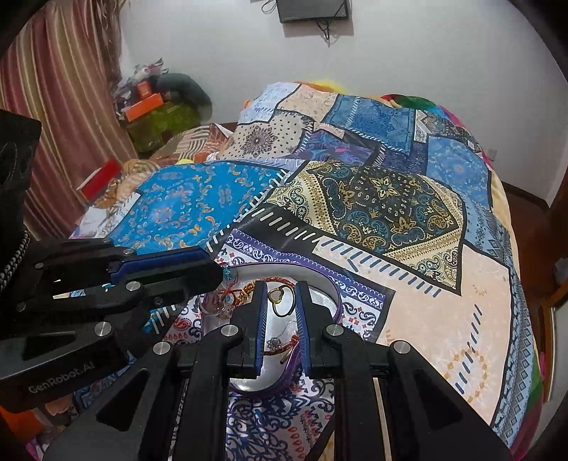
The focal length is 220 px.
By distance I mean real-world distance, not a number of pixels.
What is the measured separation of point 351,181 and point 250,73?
1.420 metres

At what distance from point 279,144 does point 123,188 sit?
0.684 m

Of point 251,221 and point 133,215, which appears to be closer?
point 251,221

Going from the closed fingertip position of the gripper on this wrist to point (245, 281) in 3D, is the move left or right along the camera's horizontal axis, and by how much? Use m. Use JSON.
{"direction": "left", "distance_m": 0.025}

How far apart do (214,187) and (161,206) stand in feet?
0.277

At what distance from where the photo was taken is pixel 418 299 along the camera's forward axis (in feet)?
0.527

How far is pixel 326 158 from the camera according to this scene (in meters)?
0.297

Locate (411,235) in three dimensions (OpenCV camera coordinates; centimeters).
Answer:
(14.8, 0.1, 20.8)

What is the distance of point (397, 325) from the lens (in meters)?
0.150

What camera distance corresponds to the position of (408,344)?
0.063 m

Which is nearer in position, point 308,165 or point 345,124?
point 308,165

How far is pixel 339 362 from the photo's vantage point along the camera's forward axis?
6.4 centimetres

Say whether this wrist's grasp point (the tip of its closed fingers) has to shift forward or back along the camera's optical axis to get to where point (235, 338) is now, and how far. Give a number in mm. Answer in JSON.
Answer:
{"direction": "back", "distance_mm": 56}

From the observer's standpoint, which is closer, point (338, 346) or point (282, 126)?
point (338, 346)

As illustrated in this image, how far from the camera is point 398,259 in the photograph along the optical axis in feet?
0.623

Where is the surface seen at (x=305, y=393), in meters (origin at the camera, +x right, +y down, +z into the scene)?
(0.020, 0.109, 0.121)

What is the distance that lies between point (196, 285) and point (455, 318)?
0.214 metres

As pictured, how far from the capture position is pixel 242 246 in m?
0.214

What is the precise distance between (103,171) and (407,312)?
1.332 m

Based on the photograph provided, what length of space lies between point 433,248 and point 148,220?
0.362 meters

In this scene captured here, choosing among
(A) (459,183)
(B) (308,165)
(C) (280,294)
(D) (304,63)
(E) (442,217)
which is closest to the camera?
(C) (280,294)

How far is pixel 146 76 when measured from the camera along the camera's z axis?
1.046 metres

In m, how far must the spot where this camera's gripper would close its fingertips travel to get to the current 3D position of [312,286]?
0.034

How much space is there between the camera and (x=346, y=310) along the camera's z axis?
0.164 meters

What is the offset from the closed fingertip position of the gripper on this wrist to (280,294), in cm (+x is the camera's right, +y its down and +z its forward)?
(0.2, 0.6, 2.5)

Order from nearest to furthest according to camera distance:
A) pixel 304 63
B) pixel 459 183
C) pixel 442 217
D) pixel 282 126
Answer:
pixel 442 217
pixel 459 183
pixel 282 126
pixel 304 63

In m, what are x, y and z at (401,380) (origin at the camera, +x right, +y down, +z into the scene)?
(0.038, 0.044, 0.048)
